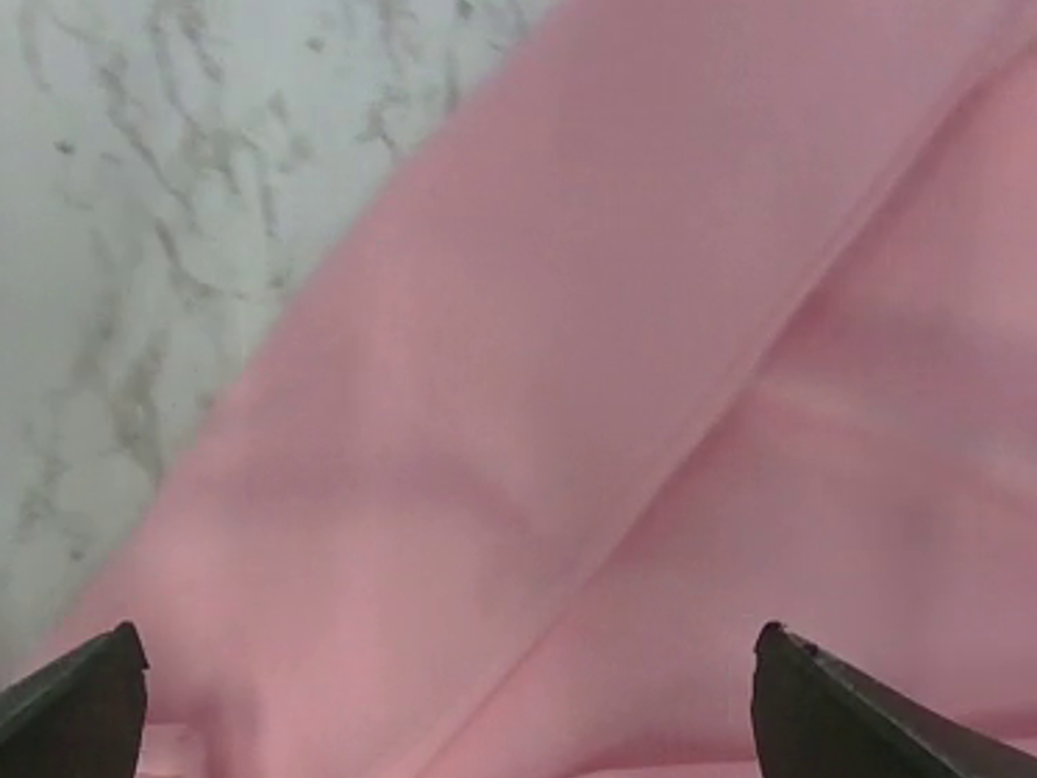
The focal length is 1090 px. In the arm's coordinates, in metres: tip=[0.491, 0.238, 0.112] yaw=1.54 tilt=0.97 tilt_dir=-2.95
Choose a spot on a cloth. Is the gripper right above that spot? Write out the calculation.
Cloth: pixel (793, 309)
Where the gripper would land: (577, 630)
Gap right in the image ≈ 0.047 m
Gap up in the image ≈ 0.066 m
Image right, in the arm's axes = (cos(yaw), sin(yaw)) = (cos(1.54), sin(1.54)) = (0.031, 1.000)
Image up, in the arm's axes = (-sin(yaw), cos(yaw)) = (-1.000, 0.031)
Move = gap right * image right + gap up * image up = 0.047 * (0.031, 1.000) + 0.066 * (-1.000, 0.031) = (-0.065, 0.049) m
Target = tip + move = (0.491, 0.238) + (-0.065, 0.049) = (0.426, 0.287) m
Distance to move = sqrt((-0.065)^2 + 0.049^2) = 0.081 m
Lined up (within 0.02 m)? 0.081 >= 0.02, so no
